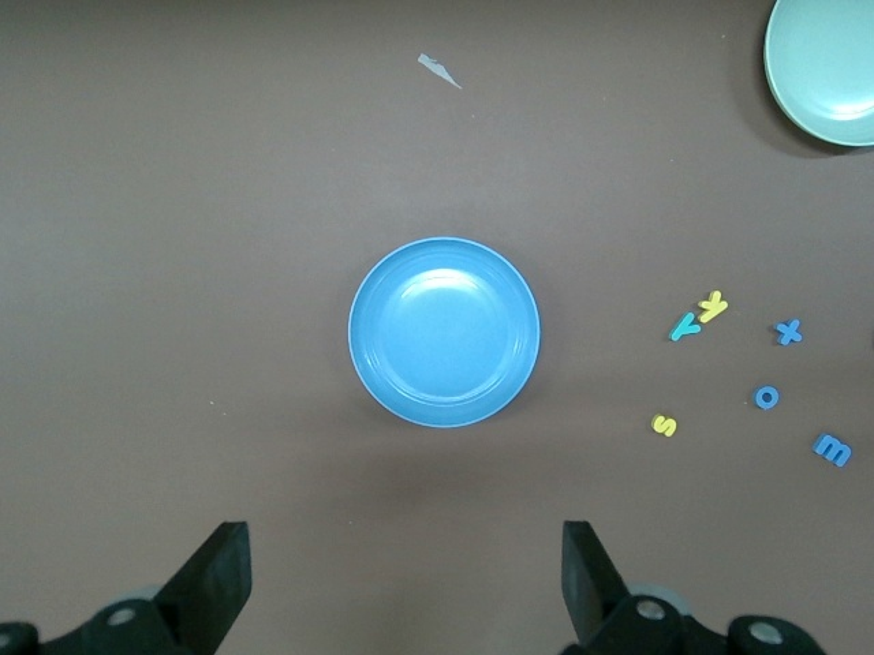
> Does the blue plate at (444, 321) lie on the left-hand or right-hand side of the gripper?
right
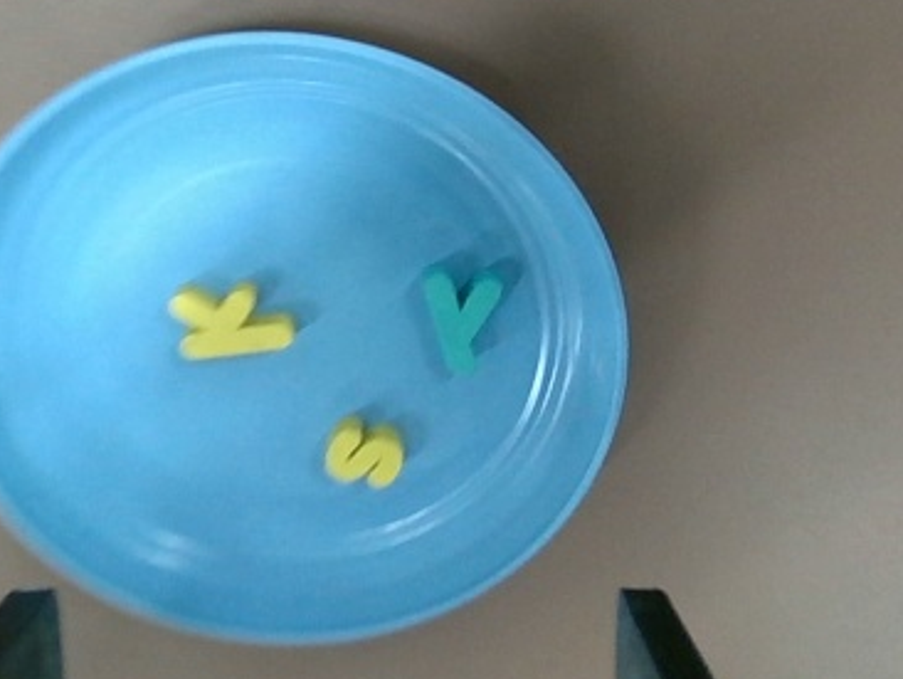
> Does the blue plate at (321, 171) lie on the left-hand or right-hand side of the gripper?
left
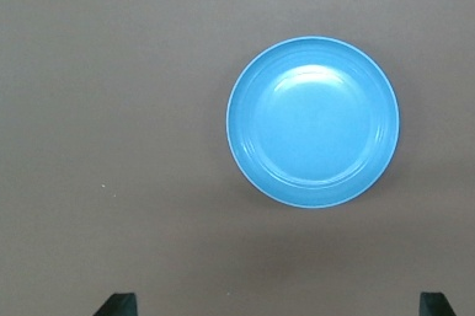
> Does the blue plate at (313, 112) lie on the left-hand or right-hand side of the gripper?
right
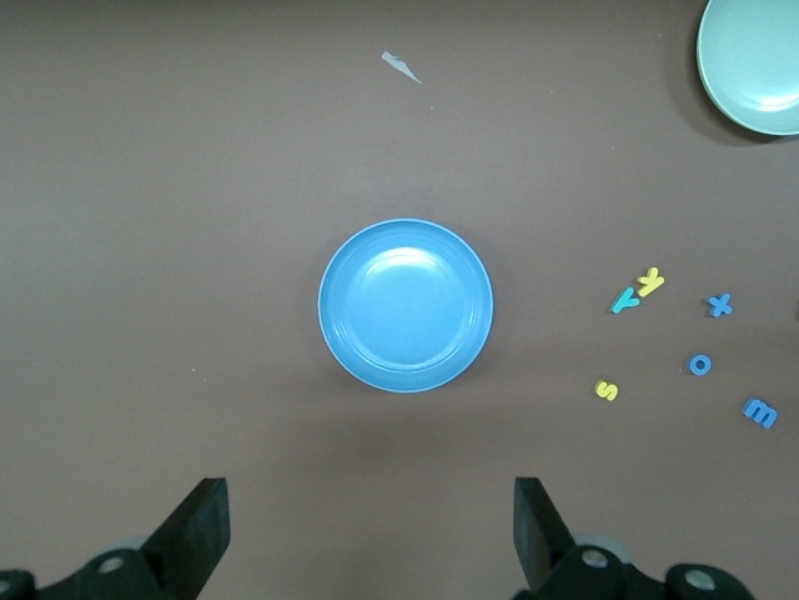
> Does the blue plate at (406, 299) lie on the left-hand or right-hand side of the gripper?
right
